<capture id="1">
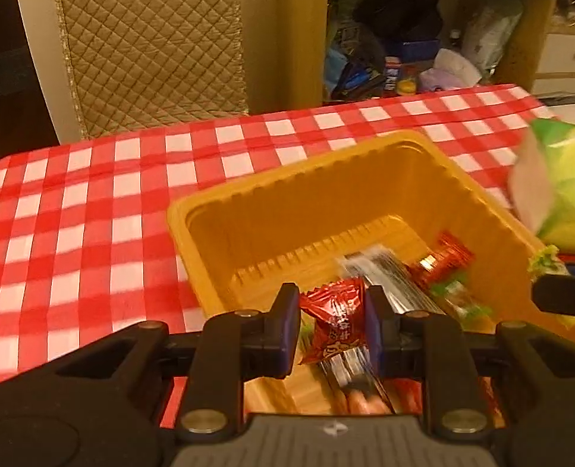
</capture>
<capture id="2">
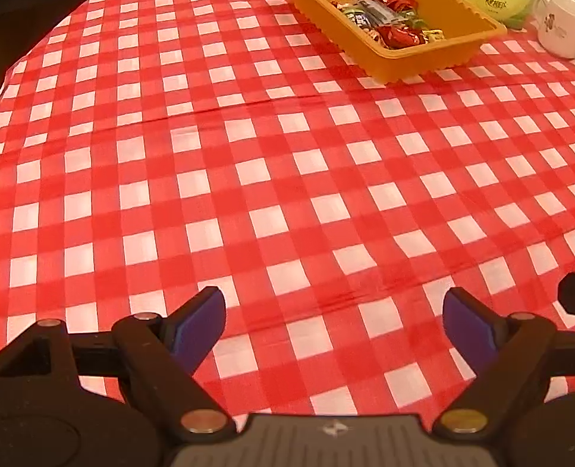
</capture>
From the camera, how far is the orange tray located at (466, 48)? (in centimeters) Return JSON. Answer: {"result_cm": 49.1}
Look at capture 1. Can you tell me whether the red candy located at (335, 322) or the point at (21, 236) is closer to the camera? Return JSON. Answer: {"result": "red candy located at (335, 322)"}
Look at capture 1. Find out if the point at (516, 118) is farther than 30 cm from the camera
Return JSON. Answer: {"result": true}
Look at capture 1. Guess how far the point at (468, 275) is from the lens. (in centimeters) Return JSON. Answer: {"result_cm": 32.0}
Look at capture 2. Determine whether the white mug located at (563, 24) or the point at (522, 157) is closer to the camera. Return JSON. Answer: {"result": "point at (522, 157)"}
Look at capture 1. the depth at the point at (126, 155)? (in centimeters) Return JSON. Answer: {"result_cm": 43.6}
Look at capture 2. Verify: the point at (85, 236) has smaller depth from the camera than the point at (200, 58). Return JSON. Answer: {"result": true}
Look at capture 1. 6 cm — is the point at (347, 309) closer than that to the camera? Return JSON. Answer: {"result": false}
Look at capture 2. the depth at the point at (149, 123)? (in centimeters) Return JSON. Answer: {"result_cm": 42.9}
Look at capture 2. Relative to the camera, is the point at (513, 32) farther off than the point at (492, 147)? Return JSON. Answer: {"result": true}
